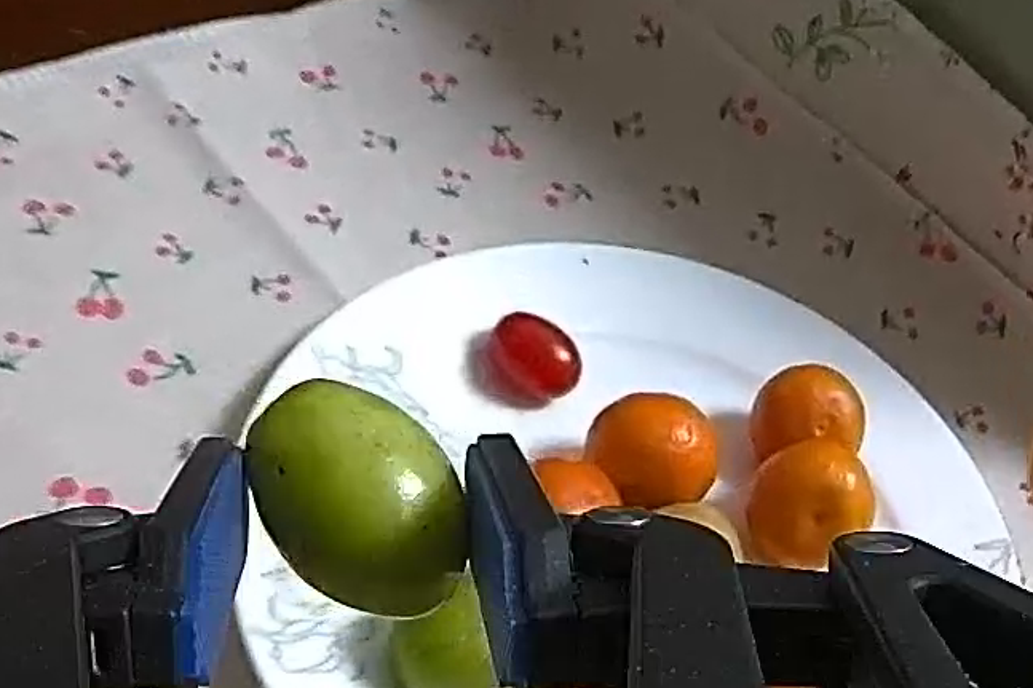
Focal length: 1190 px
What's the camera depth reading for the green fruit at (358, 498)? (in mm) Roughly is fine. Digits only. 138
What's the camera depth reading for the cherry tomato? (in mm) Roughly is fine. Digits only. 307
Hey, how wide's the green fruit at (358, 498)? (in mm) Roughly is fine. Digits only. 32
